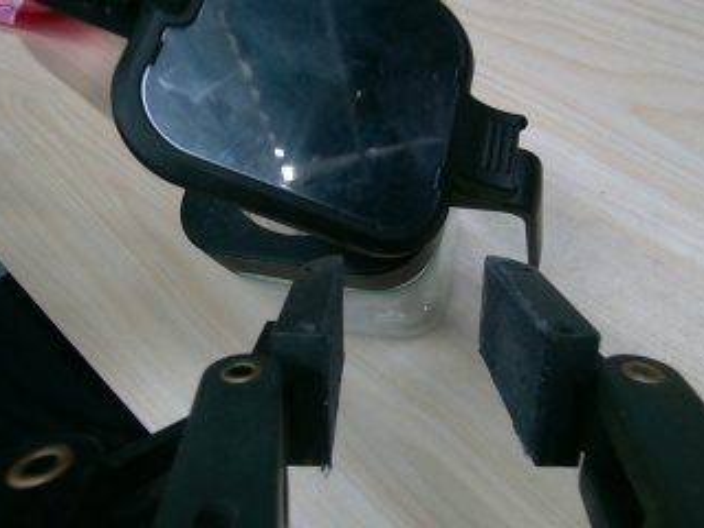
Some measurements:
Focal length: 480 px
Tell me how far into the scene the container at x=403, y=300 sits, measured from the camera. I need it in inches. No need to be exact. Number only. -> 8
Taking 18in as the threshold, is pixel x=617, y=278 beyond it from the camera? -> no
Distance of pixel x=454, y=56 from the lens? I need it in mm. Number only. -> 112
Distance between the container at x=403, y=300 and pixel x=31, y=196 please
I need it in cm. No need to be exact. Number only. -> 22
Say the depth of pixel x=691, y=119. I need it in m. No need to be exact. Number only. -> 0.20
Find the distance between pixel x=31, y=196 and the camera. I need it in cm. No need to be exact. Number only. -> 27
